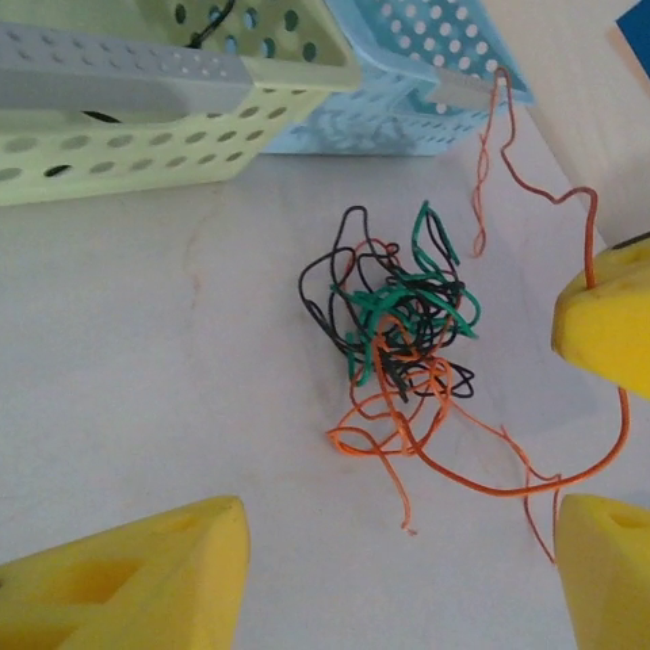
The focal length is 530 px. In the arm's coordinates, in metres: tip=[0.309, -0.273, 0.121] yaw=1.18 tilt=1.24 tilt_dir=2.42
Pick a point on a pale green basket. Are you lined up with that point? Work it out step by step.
Pale green basket: at (20, 156)
Going straight down, the gripper lands at: (157, 606)
Gap right in the image ≈ -0.083 m
Gap up in the image ≈ 0.098 m
Image right, in the arm's axes = (cos(yaw), sin(yaw)) = (cos(1.18), sin(1.18)) = (0.381, 0.925)
Image up, in the arm's axes = (-sin(yaw), cos(yaw)) = (-0.925, 0.381)
Move = gap right × image right + gap up × image up = -0.083 × (0.381, 0.925) + 0.098 × (-0.925, 0.381) = (-0.122, -0.039) m
Goal = tip + move = (0.309, -0.273) + (-0.122, -0.039) = (0.187, -0.312) m
Distance to move = √((-0.122)² + (-0.039)²) = 0.128 m
Lined up (within 0.02 m)? 0.128 ≥ 0.02, so no
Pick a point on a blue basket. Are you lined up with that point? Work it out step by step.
Blue basket: at (424, 102)
Going straight down, the gripper lands at: (157, 606)
Gap right in the image ≈ 0.048 m
Gap up in the image ≈ 0.237 m
Image right, in the arm's axes = (cos(yaw), sin(yaw)) = (cos(1.18), sin(1.18)) = (0.381, 0.925)
Image up, in the arm's axes = (-sin(yaw), cos(yaw)) = (-0.925, 0.381)
Move = gap right × image right + gap up × image up = 0.048 × (0.381, 0.925) + 0.237 × (-0.925, 0.381) = (-0.201, 0.135) m
Goal = tip + move = (0.309, -0.273) + (-0.201, 0.135) = (0.108, -0.138) m
Distance to move = √((-0.201)² + 0.135²) = 0.242 m
Lined up (within 0.02 m)? 0.242 ≥ 0.02, so no
